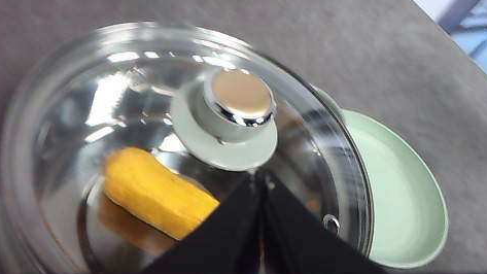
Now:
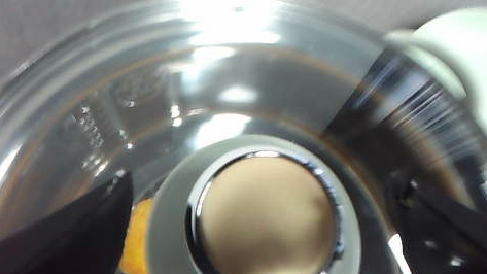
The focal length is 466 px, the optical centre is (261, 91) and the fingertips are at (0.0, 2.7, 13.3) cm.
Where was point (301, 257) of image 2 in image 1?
[254, 105]
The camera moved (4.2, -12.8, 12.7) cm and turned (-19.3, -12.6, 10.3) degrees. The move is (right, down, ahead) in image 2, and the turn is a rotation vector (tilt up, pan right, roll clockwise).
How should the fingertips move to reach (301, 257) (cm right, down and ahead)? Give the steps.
In image 1: (254, 105)
Lens distortion: small
Without the rotation = (254, 105) rotated by (19.3, 12.6, -10.3) degrees = (348, -67)
Shift in y = -67 − 257 = -324 px
Pixels from centre = -67 − 91 = -158 px
Depth = (focal length × move down − pixels from centre × move ahead) / shift = (466 × (-12.8) − (-158) × 12.7) / (-324) = (-5964.8 − (-2006.6)) / (-324) = -3958.2 / (-324) = 12.2 cm
Right of the camera = (x − centre x) × depth / focal length = (301 − 261) × 12.2 / 466 = 1.0 cm
Down from the camera = (y − centre y) × depth / focal length = (257 − 91) × 12.2 / 466 = 4.3 cm
Offset = (right, down, depth) − fingertips = (1.0, 4.3, 12.2) − (0.0, 2.7, 13.3) = (1.0, 1.6, -1.1) cm
Between the fingers? maybe
